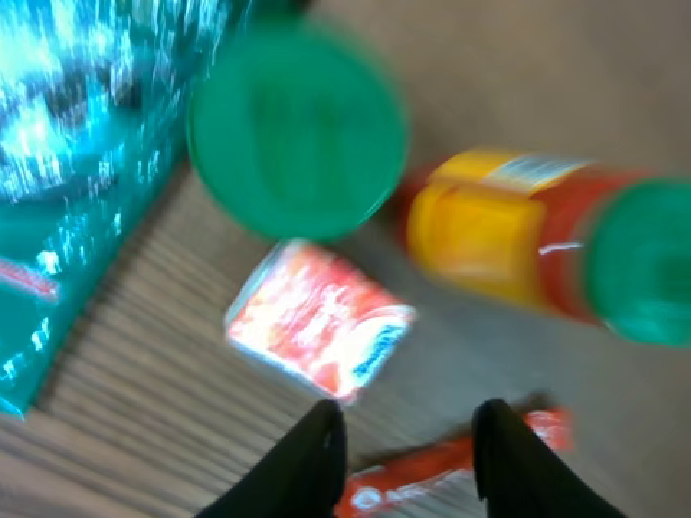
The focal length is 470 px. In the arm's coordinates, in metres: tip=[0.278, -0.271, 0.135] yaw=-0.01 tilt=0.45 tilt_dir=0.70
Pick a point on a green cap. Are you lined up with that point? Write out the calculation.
Green cap: pixel (295, 131)
Going straight down, the gripper lands at: (316, 292)
Offset right in the image ≈ -0.014 m
Offset up in the image ≈ 0.064 m
Image right, in the arm's axes = (cos(yaw), sin(yaw)) = (cos(-0.01), sin(-0.01)) = (1.000, -0.010)
Image up, in the arm's axes = (-sin(yaw), cos(yaw)) = (0.010, 1.000)
Move = offset right · image right + offset up · image up = -0.014 · (1.000, -0.010) + 0.064 · (0.010, 1.000) = (-0.013, 0.064) m
Target = tip + move = (0.278, -0.271) + (-0.013, 0.064) = (0.265, -0.207) m
Length of the move = √((-0.013)² + 0.064²) = 0.065 m
Lined up (within 0.02 m)? 0.065 ≥ 0.02, so no
